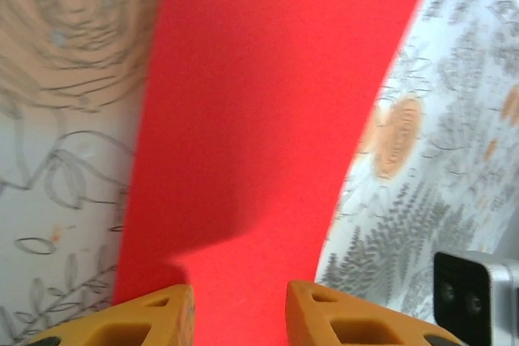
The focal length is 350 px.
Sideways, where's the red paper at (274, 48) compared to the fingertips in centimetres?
right 0.9

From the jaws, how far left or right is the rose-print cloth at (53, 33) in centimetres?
left 3.3

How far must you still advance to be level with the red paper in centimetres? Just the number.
2.6

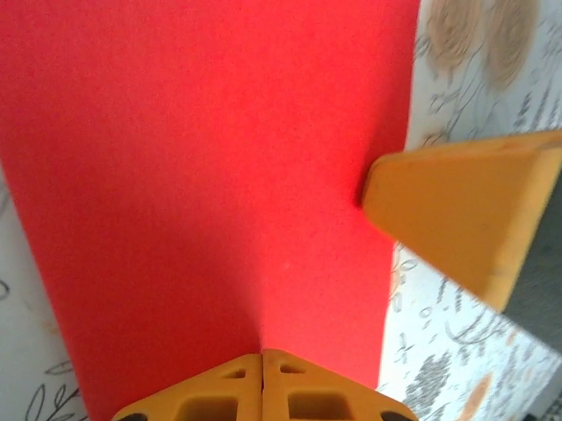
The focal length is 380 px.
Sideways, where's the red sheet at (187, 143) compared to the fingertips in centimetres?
left 1.3

